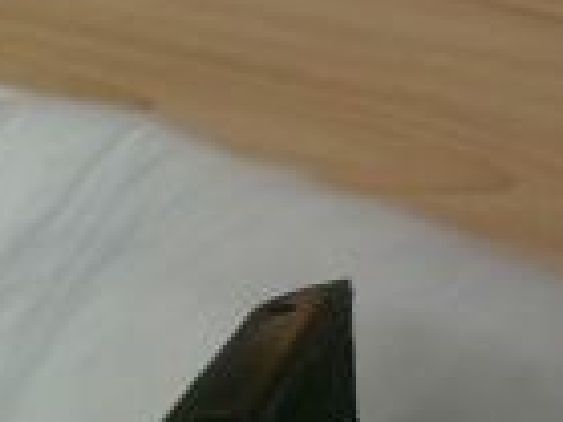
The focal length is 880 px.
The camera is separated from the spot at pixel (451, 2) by 8.9 in.
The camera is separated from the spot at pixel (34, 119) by 9.6 in.
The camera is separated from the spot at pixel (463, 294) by 6.5 in.
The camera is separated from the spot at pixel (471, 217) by 7.2 in.
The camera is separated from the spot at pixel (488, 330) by 6.2 in.
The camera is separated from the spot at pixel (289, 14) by 9.6 in.
